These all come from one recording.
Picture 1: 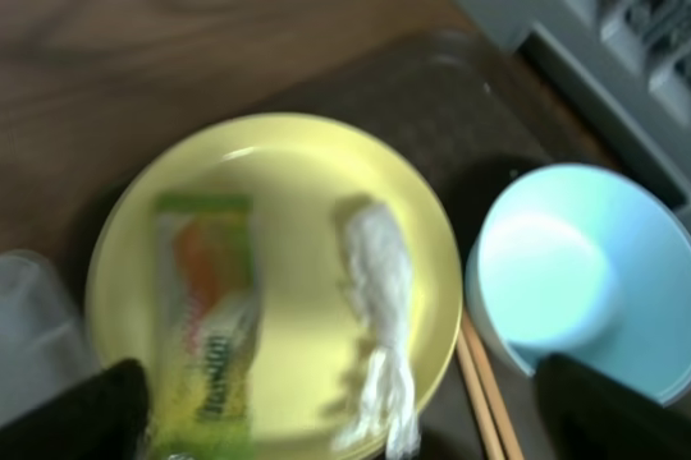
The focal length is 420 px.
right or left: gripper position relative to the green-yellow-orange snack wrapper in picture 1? right
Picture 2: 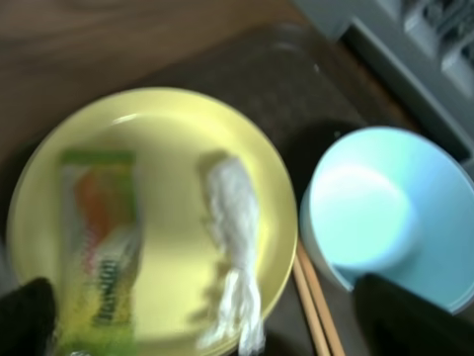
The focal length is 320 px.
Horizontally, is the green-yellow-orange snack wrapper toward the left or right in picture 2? left
